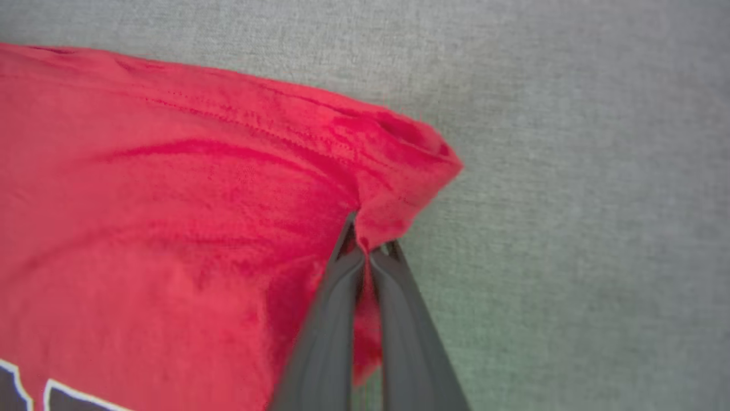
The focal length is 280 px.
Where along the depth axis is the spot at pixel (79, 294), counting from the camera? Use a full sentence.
The spot at pixel (79, 294) is at a depth of 0.117 m.
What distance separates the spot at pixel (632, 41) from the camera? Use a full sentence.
In camera coordinates, the spot at pixel (632, 41) has a depth of 0.119 m.
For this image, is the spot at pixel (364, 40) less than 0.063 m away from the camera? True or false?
false
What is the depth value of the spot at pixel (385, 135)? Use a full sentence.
In camera coordinates, the spot at pixel (385, 135) has a depth of 0.113 m.
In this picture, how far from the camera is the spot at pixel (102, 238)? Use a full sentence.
The spot at pixel (102, 238) is at a depth of 0.120 m.
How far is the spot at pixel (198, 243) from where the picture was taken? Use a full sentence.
From the lens, the spot at pixel (198, 243) is about 0.117 m away.
